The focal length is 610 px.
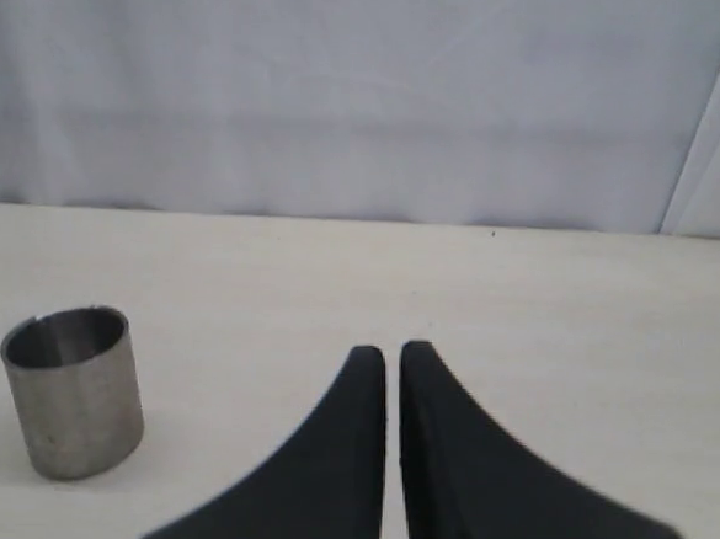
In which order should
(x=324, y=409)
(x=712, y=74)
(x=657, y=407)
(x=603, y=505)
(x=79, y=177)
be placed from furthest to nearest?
(x=79, y=177)
(x=712, y=74)
(x=657, y=407)
(x=324, y=409)
(x=603, y=505)

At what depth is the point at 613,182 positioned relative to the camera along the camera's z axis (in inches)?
27.41

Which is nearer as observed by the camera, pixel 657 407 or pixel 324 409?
pixel 324 409

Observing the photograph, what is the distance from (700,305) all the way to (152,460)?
0.508 m

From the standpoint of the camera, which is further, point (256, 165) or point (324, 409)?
point (256, 165)

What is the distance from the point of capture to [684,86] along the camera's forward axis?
637 mm

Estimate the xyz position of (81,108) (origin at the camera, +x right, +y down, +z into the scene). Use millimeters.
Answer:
(-319, -185, 701)

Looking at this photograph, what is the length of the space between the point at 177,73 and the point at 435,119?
0.953ft

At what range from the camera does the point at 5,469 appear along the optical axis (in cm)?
38.7

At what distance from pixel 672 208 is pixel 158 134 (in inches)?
23.87

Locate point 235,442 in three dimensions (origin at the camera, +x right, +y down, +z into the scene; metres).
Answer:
(-0.083, 0.116, 0.415)

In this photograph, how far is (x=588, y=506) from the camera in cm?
6.2

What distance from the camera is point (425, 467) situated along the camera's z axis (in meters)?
0.079

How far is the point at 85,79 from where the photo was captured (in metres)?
0.683

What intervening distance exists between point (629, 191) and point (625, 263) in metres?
0.096

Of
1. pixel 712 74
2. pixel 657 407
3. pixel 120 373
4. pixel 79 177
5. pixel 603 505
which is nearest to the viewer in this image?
pixel 603 505

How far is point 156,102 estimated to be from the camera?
0.690 m

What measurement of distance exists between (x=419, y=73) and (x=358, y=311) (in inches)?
10.89

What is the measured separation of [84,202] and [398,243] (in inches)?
15.59

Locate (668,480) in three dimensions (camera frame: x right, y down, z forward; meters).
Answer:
(0.199, 0.136, 0.398)

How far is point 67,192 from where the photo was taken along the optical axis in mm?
756

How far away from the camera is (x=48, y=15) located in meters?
0.650

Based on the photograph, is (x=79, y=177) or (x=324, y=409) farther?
(x=79, y=177)
